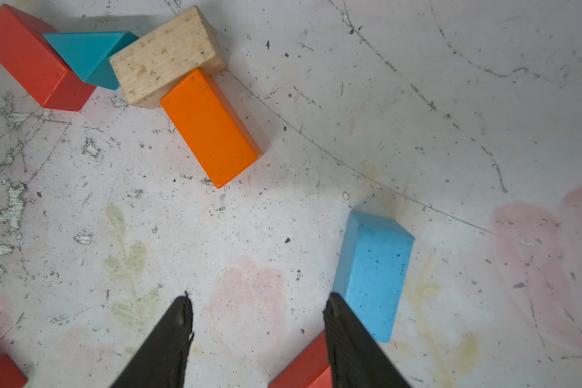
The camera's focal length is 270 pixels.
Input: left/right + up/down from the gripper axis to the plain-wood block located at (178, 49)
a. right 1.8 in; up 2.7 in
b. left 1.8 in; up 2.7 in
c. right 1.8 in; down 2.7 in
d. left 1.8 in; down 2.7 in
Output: b.
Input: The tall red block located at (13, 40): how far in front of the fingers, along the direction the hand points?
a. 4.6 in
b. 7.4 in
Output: a.
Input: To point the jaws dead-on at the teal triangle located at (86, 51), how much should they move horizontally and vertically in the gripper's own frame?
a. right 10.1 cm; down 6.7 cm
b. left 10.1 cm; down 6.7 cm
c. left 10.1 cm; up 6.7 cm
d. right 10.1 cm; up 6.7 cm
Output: c.
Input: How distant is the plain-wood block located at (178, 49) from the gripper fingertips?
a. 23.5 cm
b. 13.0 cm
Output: b.
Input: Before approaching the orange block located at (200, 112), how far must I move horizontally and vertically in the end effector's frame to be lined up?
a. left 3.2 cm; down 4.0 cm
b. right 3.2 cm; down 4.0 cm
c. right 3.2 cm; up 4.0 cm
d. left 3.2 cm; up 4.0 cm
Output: d.
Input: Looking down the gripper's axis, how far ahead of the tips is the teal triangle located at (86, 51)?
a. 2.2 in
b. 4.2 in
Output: b.
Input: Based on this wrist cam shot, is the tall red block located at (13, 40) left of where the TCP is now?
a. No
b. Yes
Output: b.
